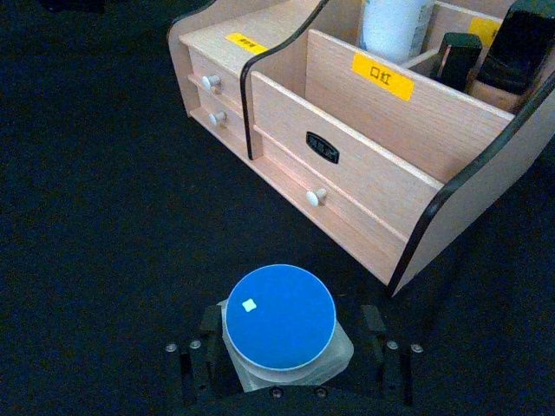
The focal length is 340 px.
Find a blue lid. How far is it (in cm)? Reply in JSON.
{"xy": [280, 314], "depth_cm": 16.5}
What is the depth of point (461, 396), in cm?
18.8
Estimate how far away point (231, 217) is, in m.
0.279
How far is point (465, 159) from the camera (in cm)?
21.1
